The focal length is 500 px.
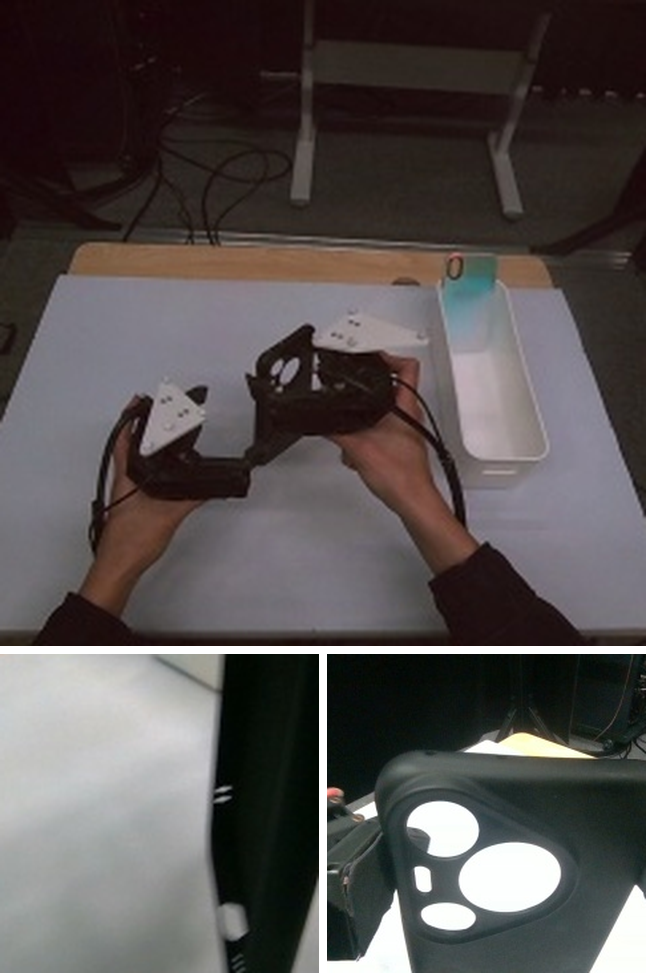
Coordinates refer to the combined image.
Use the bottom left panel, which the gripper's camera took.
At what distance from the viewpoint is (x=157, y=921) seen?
24.6cm

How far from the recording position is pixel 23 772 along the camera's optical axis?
31.1cm

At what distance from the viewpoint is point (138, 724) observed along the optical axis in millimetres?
363

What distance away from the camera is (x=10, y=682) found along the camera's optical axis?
0.386 m

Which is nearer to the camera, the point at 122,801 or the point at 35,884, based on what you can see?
the point at 35,884

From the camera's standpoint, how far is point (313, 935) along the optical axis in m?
0.254

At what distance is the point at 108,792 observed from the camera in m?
0.307

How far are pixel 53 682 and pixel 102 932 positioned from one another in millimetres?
232

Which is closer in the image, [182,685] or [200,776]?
[200,776]

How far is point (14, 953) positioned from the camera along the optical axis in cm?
22.2

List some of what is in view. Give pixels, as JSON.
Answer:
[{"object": "black phone case", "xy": [292, 751]}]

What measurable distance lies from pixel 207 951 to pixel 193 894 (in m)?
0.032

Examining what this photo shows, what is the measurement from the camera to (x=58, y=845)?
0.271 m

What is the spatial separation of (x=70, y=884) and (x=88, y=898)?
13 mm

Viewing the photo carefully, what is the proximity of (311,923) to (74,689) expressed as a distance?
244 millimetres

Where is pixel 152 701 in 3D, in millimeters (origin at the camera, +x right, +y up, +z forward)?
(-6, 88, 389)

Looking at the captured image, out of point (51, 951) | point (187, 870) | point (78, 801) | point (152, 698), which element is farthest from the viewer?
point (152, 698)

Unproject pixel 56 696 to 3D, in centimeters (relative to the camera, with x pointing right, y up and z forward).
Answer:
(-8.1, 9.1, 37.8)
